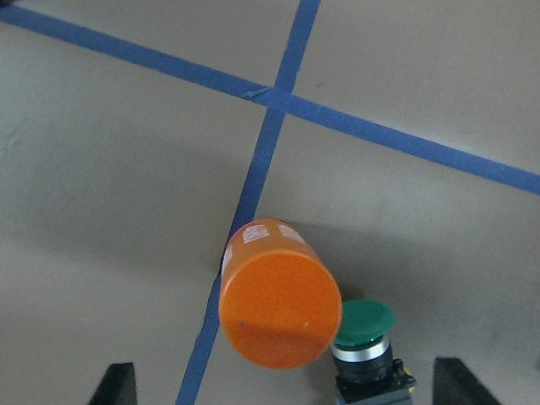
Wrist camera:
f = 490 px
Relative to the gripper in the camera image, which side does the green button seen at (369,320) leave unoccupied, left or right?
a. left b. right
a. left
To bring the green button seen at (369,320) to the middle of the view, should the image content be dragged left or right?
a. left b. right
a. left
